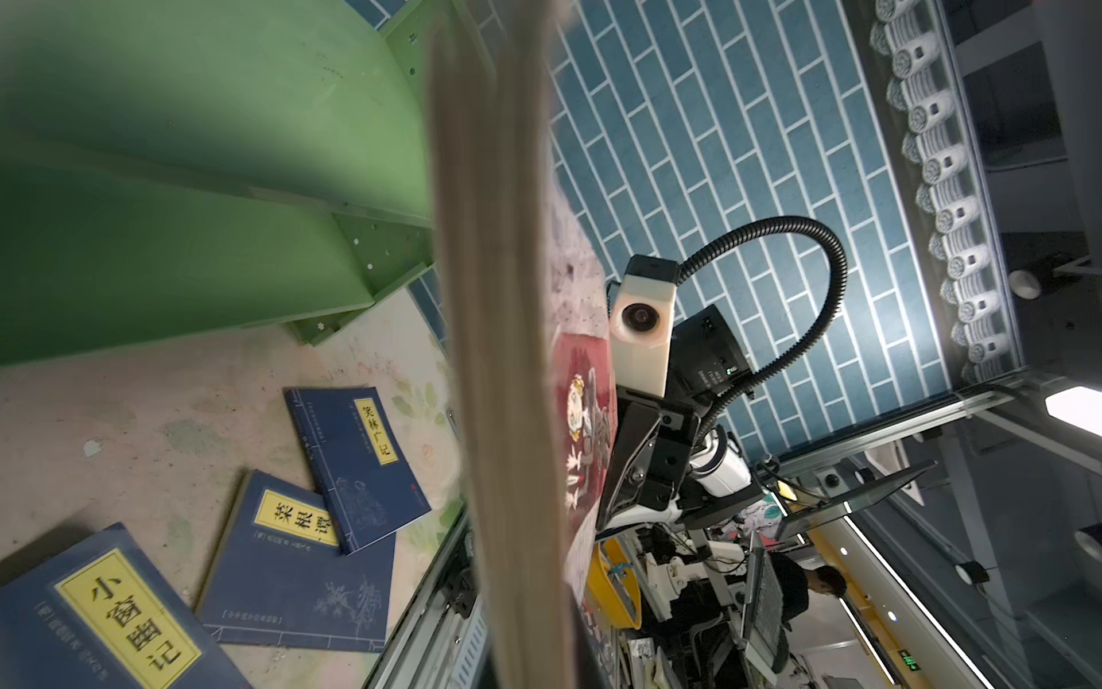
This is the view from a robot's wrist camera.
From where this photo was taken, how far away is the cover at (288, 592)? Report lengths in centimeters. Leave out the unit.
36
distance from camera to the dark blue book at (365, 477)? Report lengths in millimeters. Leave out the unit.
475
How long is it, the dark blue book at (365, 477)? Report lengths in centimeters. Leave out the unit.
19
